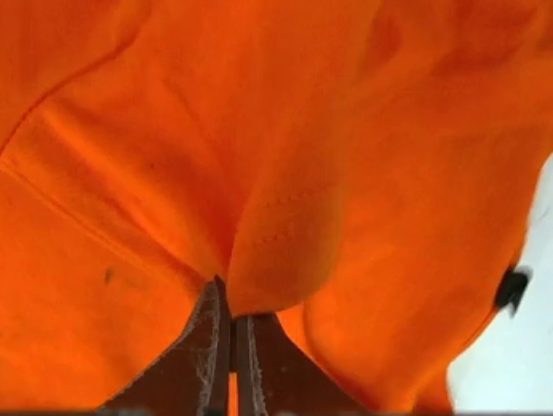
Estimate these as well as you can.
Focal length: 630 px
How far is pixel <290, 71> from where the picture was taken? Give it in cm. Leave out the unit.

16.3

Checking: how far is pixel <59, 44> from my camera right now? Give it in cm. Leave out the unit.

18.6

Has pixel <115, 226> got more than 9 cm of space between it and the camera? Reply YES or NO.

YES

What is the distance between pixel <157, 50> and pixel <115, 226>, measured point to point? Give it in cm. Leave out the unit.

5.8

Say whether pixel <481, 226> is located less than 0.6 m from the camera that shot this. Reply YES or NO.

YES

